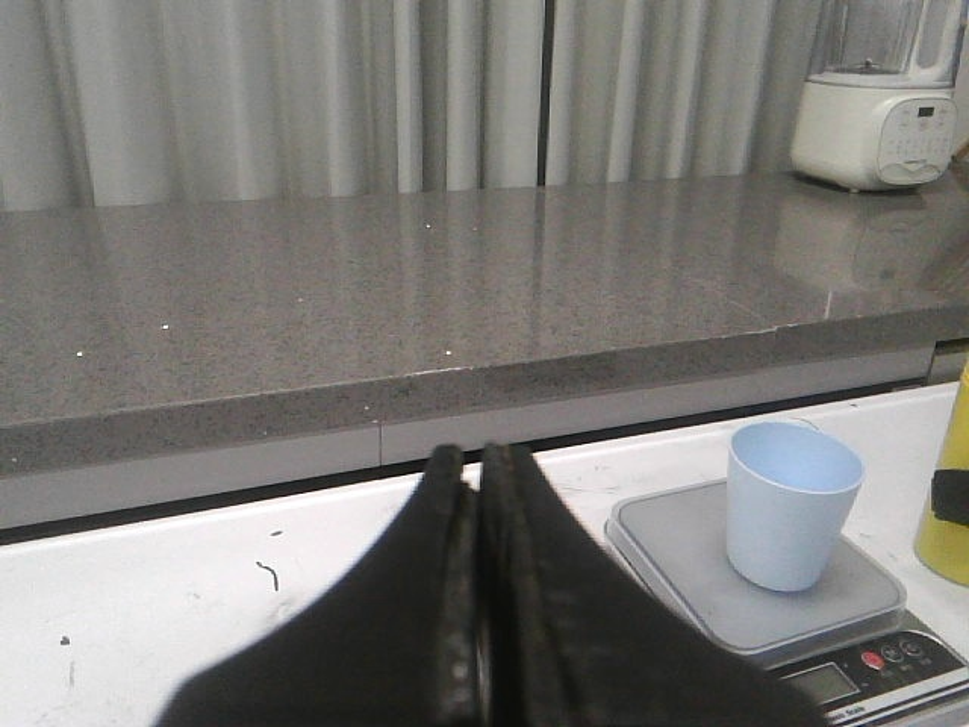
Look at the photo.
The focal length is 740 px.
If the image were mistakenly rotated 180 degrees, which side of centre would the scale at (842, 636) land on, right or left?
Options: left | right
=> left
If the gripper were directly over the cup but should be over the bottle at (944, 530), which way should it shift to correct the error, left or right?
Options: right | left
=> right
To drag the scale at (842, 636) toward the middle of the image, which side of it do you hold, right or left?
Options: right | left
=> left
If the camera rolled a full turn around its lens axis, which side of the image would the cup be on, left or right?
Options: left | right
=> right
